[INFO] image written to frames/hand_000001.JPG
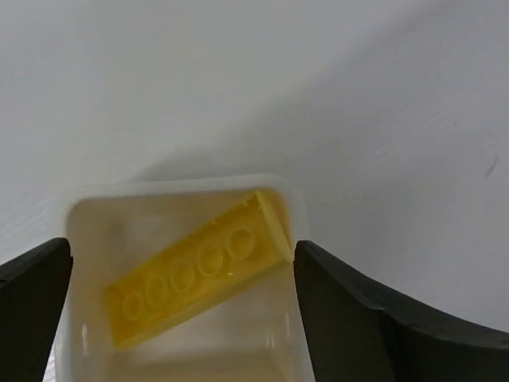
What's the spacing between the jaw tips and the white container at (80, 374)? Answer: 0.070 metres
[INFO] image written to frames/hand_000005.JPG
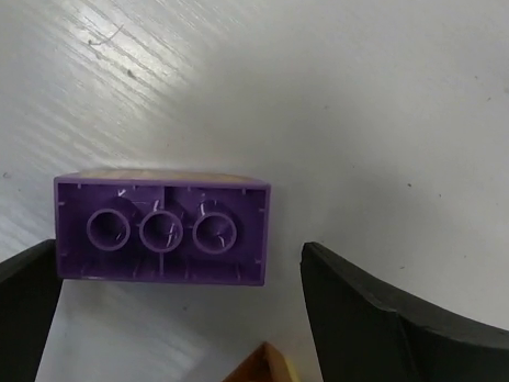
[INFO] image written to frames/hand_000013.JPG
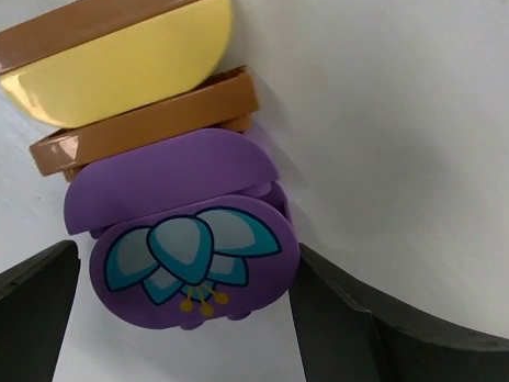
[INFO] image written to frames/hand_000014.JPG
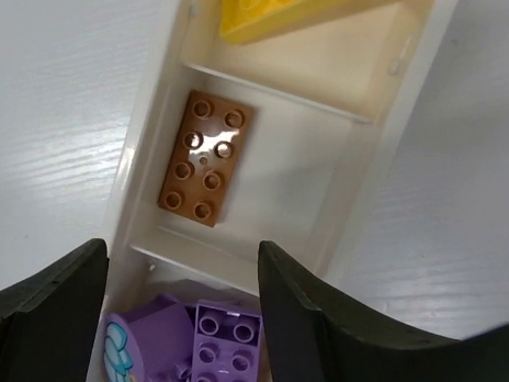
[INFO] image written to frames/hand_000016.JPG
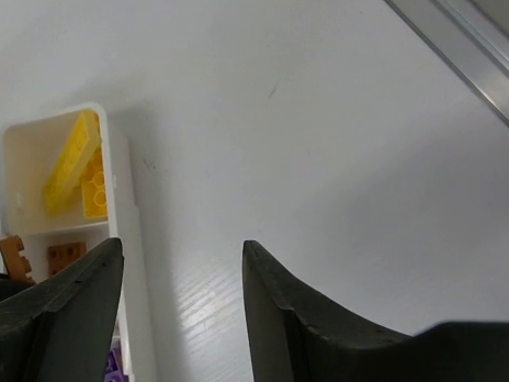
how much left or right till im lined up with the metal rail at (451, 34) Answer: 0.198 metres to the right
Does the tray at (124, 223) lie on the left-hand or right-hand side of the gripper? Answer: Left
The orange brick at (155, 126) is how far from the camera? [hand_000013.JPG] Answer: 0.112 metres
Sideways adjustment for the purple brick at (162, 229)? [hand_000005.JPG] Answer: 0.004 metres to the left
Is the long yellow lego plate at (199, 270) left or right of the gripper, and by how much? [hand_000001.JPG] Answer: 0.006 metres to the right
